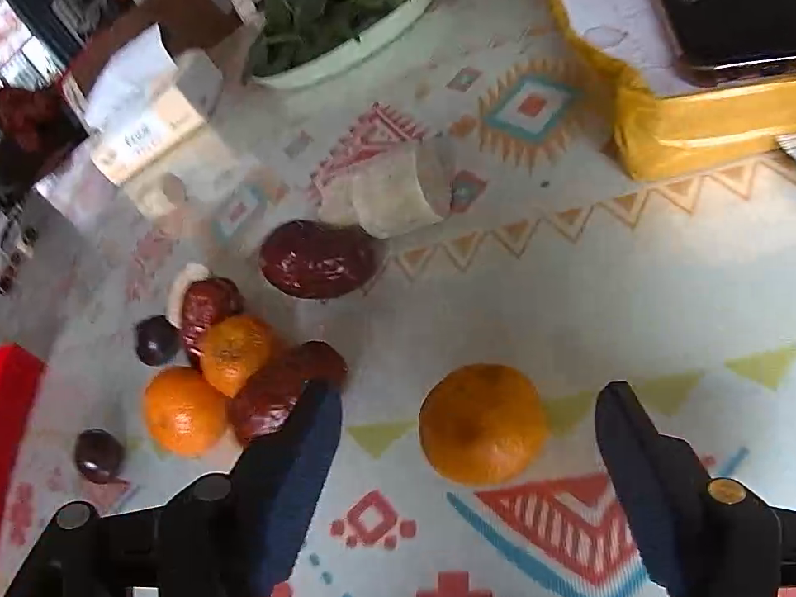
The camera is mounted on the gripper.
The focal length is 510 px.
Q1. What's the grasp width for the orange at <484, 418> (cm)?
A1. Probably around 3.3 cm.

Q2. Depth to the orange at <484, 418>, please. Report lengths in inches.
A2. Roughly 4.7 in from the viewpoint.

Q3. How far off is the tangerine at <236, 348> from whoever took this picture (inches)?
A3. I'd estimate 6.9 in.

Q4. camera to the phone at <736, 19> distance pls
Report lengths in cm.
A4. It's roughly 19.2 cm from the lens.

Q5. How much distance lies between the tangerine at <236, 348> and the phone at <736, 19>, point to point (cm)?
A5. Straight line: 25.7 cm.

